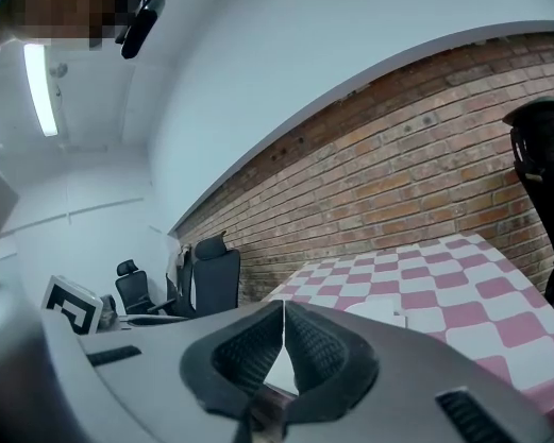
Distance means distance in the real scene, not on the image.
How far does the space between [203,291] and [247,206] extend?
0.685m

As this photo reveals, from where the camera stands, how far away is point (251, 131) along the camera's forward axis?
76.3 cm

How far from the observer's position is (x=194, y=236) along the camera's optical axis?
187.7cm

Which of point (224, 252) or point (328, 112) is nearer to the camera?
point (328, 112)

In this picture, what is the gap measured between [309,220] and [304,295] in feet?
1.330

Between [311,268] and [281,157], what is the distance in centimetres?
60.3

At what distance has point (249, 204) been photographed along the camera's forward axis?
1.089m

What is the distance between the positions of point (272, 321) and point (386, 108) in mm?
770

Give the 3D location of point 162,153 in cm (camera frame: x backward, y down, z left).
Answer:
(-176.5, -87.9, 149.9)

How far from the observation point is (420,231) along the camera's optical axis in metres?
0.503

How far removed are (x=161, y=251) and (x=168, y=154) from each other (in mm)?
1515

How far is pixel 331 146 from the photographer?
663 mm

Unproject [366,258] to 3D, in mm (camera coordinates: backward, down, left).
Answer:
(-616, 158, -376)

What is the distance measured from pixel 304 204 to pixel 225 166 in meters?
0.543

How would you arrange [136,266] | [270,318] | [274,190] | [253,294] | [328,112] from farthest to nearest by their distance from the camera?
[136,266] > [253,294] > [274,190] > [328,112] > [270,318]

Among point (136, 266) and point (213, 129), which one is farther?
point (136, 266)

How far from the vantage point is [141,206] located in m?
2.202

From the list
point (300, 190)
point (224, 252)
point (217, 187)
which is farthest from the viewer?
point (217, 187)

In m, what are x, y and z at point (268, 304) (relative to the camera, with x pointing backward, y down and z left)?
(-0.098, 0.054, 0.006)

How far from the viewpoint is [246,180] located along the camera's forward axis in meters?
1.058

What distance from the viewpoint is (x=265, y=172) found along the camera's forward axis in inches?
36.98

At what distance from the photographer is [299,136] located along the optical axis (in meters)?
0.748
